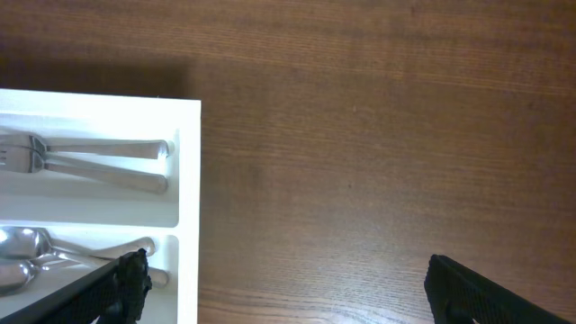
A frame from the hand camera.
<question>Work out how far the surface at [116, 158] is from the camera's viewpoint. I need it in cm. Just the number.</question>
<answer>30.8</answer>
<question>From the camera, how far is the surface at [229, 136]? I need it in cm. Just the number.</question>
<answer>30.8</answer>
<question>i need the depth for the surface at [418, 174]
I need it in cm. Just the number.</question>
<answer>31.3</answer>
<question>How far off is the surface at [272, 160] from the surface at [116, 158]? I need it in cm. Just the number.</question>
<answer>16.5</answer>
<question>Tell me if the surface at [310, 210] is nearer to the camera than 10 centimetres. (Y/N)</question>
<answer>N</answer>
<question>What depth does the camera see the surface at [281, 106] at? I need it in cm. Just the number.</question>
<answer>30.6</answer>
